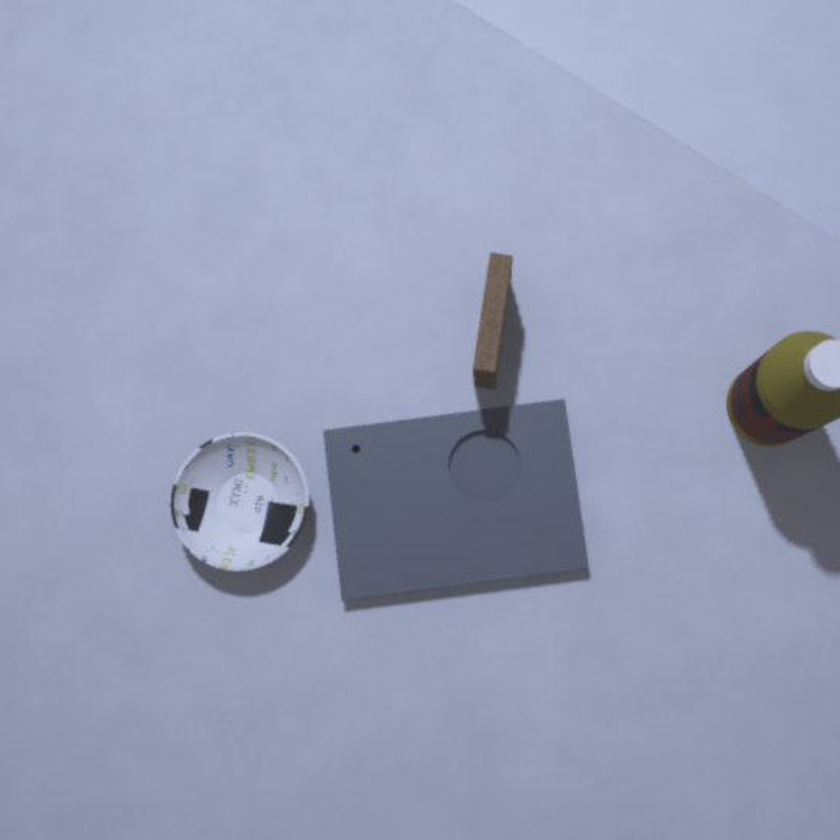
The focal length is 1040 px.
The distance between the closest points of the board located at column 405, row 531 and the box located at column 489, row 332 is 1.6 centimetres.
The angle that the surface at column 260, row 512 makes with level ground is 0°.
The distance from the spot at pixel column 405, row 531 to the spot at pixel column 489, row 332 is 16.2 centimetres.
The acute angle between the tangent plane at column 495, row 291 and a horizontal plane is 0°.
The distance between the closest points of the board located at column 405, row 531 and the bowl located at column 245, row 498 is 1.9 centimetres.
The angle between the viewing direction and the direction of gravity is 9°.
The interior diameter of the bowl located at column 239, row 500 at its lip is 9.7 centimetres.
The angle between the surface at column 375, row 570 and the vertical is 90°.
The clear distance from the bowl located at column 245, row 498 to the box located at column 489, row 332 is 14.3 centimetres.
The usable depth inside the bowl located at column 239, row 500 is 2.4 centimetres.
